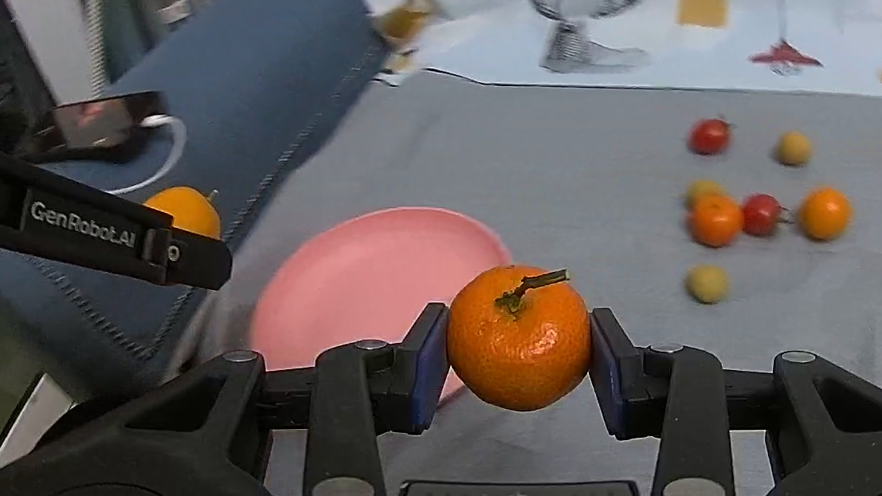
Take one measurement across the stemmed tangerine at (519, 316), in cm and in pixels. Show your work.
Physical size ≈ 3.4 cm
Edges: (519, 265), (519, 411)
Size in pixels = 411 - 265 = 146 px
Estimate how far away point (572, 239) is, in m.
0.46
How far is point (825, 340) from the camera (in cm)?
34.4
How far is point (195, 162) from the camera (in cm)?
44.8
